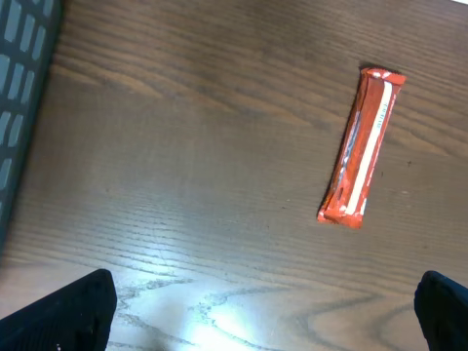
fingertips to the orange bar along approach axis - 25.3 centimetres
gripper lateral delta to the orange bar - 10.8 centimetres to the right
